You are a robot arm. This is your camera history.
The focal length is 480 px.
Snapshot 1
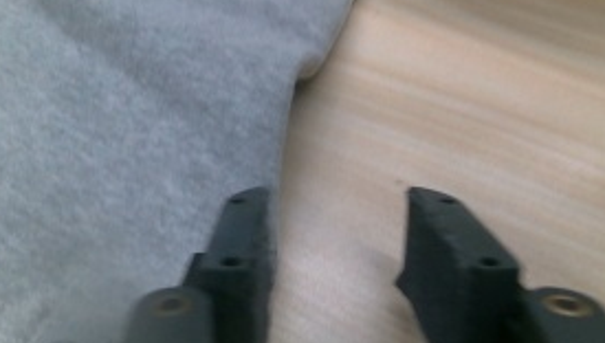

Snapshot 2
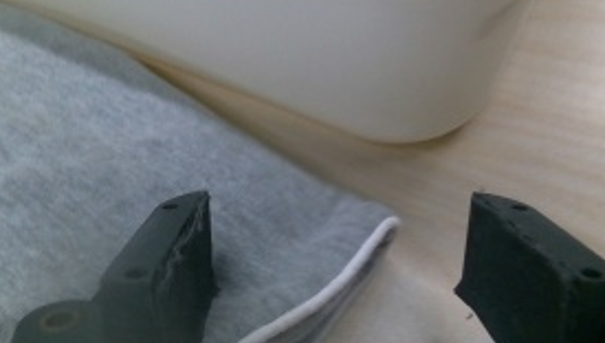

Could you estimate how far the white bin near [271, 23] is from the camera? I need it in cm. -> 12.8
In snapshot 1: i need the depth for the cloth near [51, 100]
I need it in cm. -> 13.6
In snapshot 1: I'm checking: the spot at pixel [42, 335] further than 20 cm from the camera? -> nope
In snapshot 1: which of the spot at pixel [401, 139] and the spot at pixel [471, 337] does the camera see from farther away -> spot at pixel [401, 139]
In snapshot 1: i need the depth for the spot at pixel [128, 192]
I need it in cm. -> 11.3
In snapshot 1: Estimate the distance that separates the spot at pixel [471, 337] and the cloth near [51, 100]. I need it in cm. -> 12.5
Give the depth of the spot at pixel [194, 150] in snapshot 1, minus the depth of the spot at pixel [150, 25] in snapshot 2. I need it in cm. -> -3.5
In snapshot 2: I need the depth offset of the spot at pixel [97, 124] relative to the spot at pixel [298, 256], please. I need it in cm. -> 2.1
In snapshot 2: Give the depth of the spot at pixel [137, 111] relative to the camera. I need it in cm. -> 13.7
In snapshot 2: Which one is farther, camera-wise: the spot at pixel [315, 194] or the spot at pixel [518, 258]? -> spot at pixel [315, 194]
